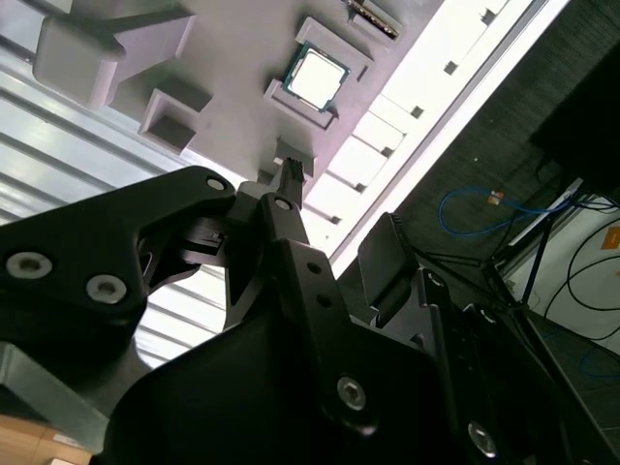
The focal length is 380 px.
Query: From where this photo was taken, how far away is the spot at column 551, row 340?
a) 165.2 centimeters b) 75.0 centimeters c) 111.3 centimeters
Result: a
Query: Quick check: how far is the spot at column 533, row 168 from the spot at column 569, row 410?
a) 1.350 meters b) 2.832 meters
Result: a
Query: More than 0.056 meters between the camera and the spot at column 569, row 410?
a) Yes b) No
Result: a
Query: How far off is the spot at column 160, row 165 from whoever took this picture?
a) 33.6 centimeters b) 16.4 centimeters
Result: a
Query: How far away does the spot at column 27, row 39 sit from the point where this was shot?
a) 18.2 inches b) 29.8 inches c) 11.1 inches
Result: c
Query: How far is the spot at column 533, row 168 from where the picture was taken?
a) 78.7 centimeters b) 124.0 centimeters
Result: b
